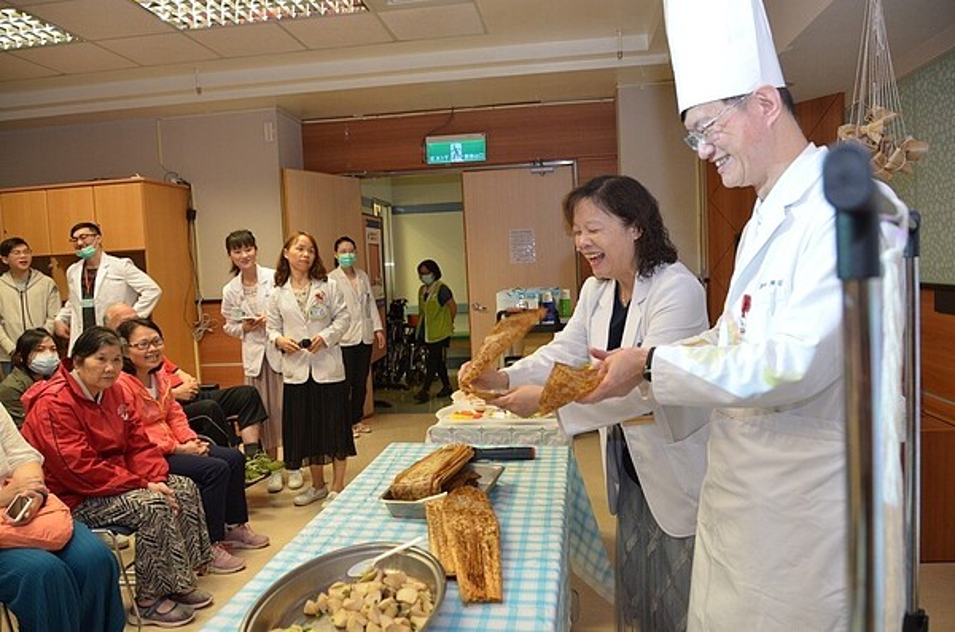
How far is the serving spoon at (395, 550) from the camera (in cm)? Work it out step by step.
Opposite edges: (348, 576), (424, 534)
Actual size parallel to the image plane: about 15.9 cm
Size in pixels = sqrt((424 - 348)^2 + (576 - 534)^2) = 87 px
Focal length: about 690 px
Distance = focal length * actual size / size in pixels = 690 * 15.9 / 87 = 126.1 cm
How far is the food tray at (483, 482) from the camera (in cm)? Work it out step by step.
Opposite edges: (383, 506), (504, 470)
Actual size parallel to the image plane: about 28.5 cm
Size in pixels = sqrt((504 - 383)^2 + (506 - 470)^2) = 126 px
Distance = focal length * actual size / size in pixels = 690 * 28.5 / 126 = 156.1 cm
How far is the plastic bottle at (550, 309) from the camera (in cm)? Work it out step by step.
Opposite edges: (549, 289), (549, 323)
Actual size parallel to the image plane: about 27.7 cm
Size in pixels = 323 - 289 = 34 px
Distance = focal length * actual size / size in pixels = 690 * 27.7 / 34 = 562.1 cm
